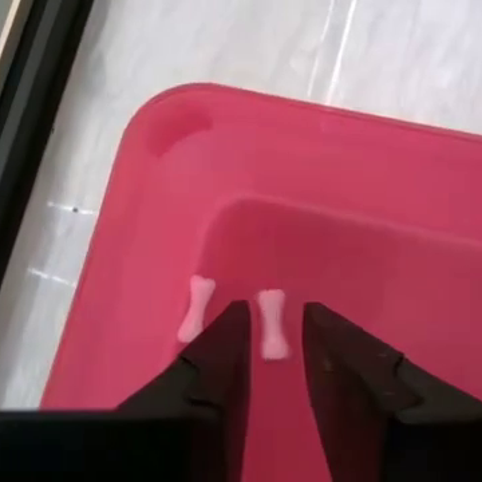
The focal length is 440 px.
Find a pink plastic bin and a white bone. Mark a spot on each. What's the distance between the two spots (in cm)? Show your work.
Pink plastic bin: at (473, 241), depth ≈ 14.9 cm
White bone: at (271, 296), depth ≈ 15.8 cm
Gap in the image plane ≈ 7.2 cm
Depth gap = 15.8 − 14.9 = 0.9 cm
Total distance = √(gap in the image plane² + depth gap²) = √(7.2² + 0.9²) = 7.3 cm
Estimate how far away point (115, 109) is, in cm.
18.6
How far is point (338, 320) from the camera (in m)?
0.093
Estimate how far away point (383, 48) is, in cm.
17.3
